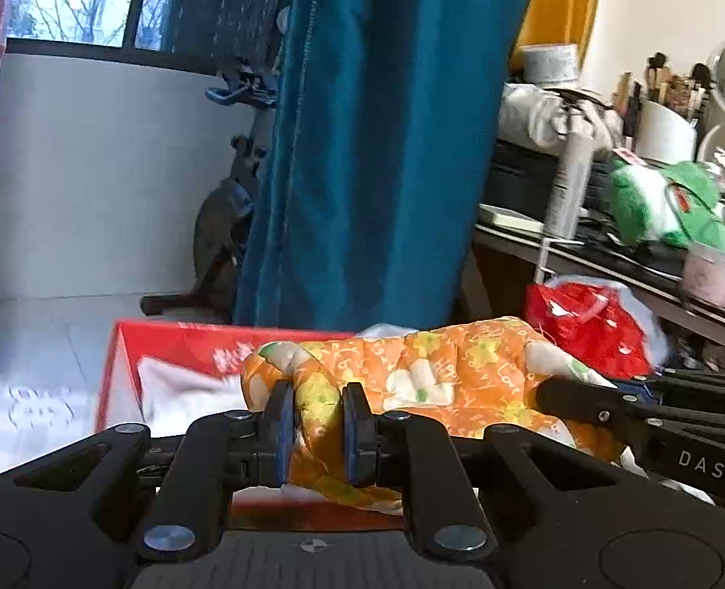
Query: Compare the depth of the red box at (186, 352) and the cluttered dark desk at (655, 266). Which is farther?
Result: cluttered dark desk
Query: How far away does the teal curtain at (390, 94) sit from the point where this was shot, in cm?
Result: 53.9
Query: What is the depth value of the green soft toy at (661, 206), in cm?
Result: 59.8
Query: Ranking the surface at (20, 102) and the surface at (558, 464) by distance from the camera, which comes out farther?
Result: surface at (20, 102)
